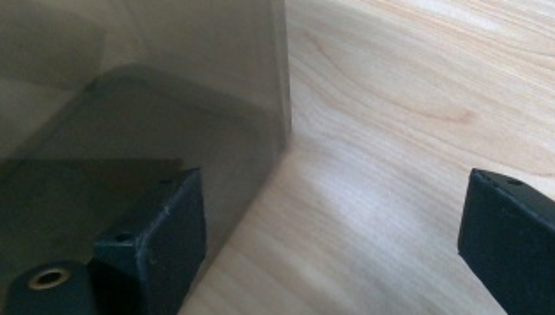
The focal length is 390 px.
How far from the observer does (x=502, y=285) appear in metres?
0.081

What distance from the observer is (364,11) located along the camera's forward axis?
8.48 inches

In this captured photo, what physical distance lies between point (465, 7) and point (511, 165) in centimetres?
10.1

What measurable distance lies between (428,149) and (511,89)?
51 mm

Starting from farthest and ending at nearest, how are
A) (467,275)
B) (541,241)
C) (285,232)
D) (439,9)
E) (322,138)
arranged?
1. (439,9)
2. (322,138)
3. (285,232)
4. (467,275)
5. (541,241)

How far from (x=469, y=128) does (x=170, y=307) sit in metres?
0.139

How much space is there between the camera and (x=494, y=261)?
84mm

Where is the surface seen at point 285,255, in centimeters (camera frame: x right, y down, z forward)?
(0.3, 3.7, 14.2)

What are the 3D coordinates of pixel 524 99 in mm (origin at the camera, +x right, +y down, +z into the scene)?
(108, -25, 164)

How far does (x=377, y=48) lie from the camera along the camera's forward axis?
7.77 inches

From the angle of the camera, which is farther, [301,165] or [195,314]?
[301,165]

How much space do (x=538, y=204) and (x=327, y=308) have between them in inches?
2.99

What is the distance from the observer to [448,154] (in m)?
0.155

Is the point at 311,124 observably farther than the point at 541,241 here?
Yes

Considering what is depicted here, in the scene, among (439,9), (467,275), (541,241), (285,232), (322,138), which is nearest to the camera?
(541,241)

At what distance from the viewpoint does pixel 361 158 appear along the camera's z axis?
0.527ft

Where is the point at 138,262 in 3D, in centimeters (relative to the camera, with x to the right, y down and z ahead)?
(-2.4, 1.8, 6.6)

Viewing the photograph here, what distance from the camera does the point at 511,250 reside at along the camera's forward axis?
0.079 m

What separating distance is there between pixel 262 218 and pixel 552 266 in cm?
10.2

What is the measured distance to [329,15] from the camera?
21.9cm

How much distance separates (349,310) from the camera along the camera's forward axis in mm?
127

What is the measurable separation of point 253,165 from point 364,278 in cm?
6.6

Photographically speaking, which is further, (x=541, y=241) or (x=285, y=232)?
(x=285, y=232)
